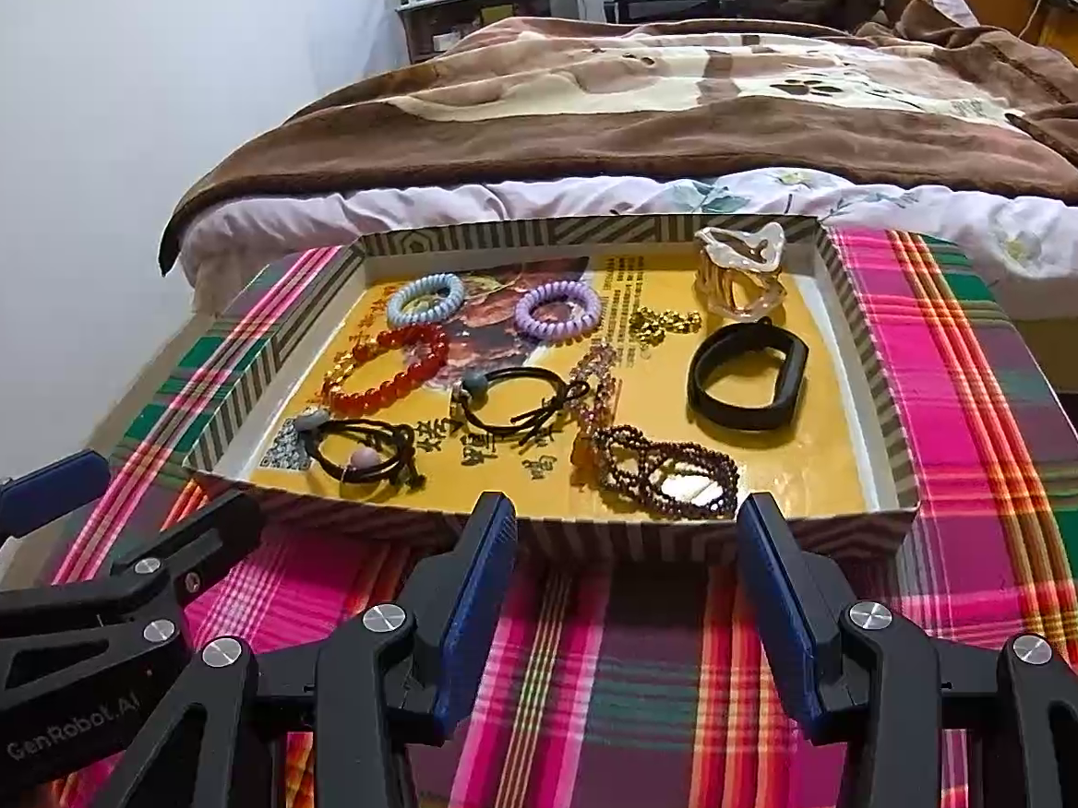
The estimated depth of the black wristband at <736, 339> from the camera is 282 mm.
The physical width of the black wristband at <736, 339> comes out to 54 mm.
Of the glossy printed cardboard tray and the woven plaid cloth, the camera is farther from the glossy printed cardboard tray.
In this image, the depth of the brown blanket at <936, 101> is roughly 929 mm.
